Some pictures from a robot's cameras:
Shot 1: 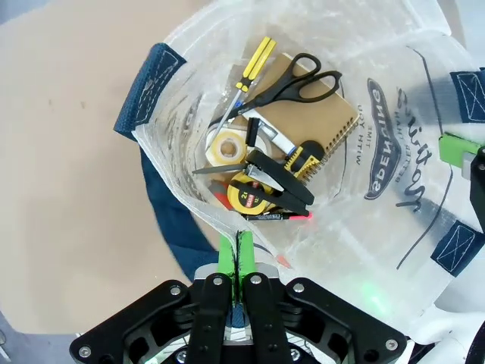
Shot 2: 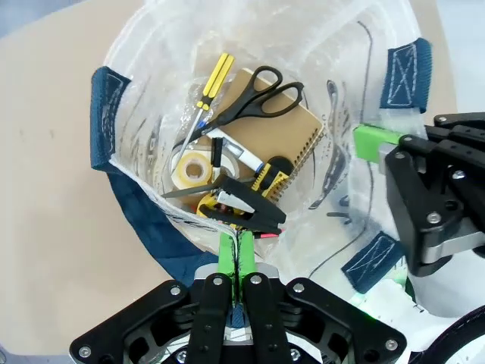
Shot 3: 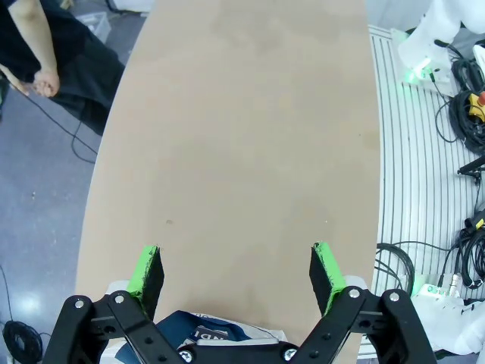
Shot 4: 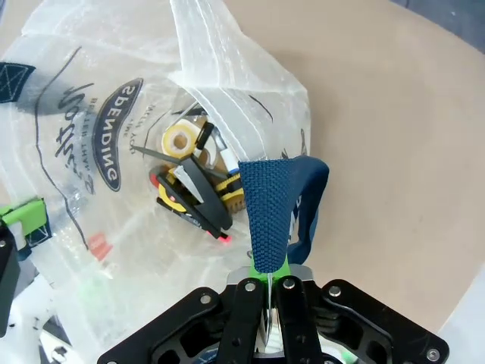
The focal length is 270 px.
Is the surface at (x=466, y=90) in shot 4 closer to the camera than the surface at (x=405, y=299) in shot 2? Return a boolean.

True

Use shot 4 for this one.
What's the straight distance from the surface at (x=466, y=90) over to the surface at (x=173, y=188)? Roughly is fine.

~20 in

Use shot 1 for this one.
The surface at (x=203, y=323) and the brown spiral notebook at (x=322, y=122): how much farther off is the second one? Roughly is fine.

~11 in

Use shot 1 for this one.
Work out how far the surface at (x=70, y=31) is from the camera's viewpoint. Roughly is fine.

~12 in

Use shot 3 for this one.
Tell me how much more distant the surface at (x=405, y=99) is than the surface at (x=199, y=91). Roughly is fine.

~7 in

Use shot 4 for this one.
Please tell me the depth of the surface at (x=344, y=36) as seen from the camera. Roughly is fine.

~13 in

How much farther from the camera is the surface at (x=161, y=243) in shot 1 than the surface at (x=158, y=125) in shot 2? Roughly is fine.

3 in

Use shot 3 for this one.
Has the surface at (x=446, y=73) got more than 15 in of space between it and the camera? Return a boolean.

True

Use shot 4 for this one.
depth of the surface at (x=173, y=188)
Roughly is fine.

~14 in

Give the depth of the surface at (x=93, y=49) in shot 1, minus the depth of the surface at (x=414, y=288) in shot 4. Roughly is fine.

-5 in

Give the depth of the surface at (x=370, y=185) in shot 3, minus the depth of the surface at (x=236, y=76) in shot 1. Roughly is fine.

7 in

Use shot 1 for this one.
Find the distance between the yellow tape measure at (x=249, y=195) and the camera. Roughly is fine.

~15 in

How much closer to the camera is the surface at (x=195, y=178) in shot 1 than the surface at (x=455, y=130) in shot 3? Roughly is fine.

13 in

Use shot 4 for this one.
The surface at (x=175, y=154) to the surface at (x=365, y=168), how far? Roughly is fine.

~11 in

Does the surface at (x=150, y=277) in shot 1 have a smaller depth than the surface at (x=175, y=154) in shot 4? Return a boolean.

False

